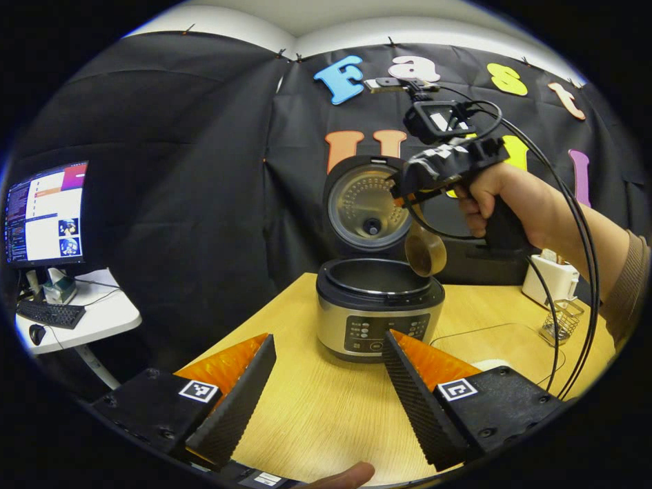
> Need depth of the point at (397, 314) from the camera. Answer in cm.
26.4 centimeters.
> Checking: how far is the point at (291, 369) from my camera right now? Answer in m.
0.293 meters.
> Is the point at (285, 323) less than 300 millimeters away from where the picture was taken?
No.
